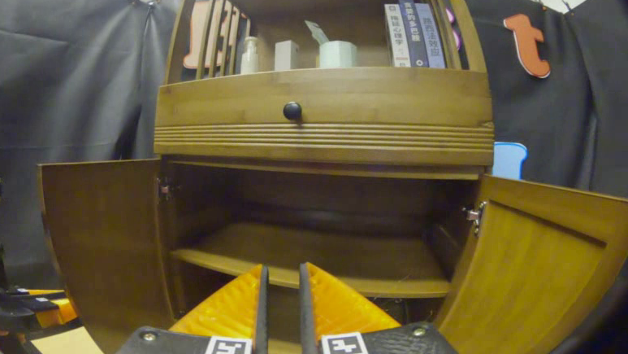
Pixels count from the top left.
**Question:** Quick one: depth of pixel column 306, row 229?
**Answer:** I'd say 65.5 cm.

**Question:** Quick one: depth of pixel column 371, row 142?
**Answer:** I'd say 28.7 cm.

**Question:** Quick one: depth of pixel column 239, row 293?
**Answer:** I'd say 10.8 cm.

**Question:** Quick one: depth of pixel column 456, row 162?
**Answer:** I'd say 26.6 cm.

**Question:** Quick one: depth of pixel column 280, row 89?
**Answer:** I'd say 30.4 cm.

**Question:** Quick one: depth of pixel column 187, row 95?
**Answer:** I'd say 33.7 cm.

